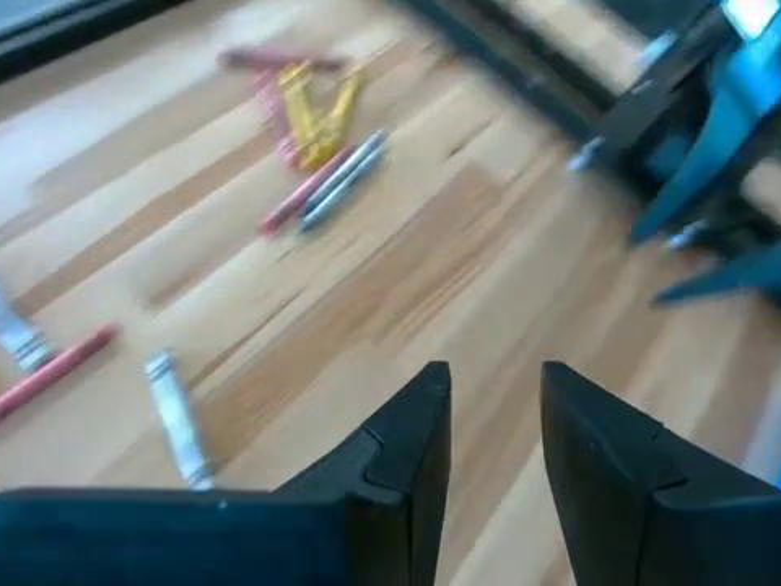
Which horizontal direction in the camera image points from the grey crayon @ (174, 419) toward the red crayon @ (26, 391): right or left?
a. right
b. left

b

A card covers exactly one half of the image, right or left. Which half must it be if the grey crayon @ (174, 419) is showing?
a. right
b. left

a

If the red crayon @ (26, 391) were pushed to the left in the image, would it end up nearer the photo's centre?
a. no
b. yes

a

